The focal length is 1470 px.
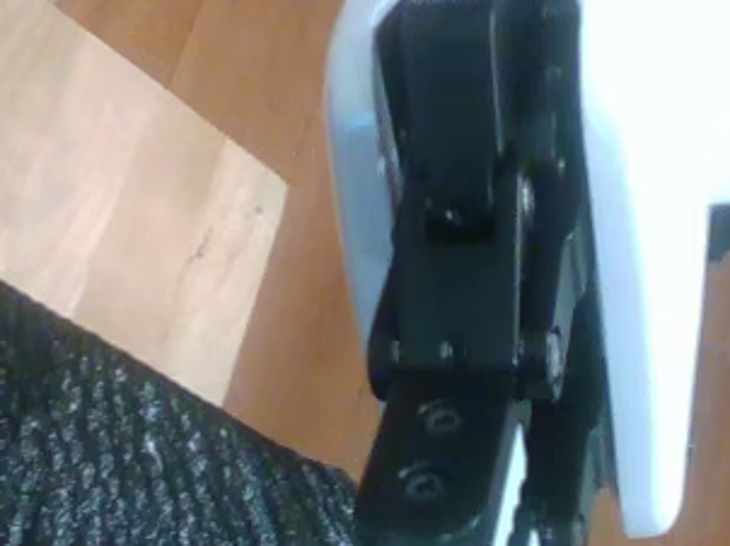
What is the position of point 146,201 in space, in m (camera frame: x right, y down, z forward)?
(-0.108, -0.035, 0.740)

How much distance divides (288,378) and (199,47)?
1.575ft

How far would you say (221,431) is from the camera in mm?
594

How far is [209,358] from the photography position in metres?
0.749

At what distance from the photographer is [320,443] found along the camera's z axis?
2.090 metres

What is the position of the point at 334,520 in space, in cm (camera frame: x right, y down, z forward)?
(-1.3, 10.5, 62.1)

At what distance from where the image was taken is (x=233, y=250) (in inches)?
30.67

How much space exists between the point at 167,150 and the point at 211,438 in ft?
0.713

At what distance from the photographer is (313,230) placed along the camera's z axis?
2175mm

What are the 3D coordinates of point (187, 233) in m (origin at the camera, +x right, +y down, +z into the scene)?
(-0.090, -0.020, 0.756)

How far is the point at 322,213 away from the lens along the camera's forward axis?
2.195m

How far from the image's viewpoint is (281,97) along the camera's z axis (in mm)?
2192

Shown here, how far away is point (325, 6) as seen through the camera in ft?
7.578

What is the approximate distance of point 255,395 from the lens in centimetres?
202.4

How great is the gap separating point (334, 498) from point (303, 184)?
61.99 inches

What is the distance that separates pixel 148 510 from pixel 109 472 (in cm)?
2.2

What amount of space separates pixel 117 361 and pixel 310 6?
1.775 meters
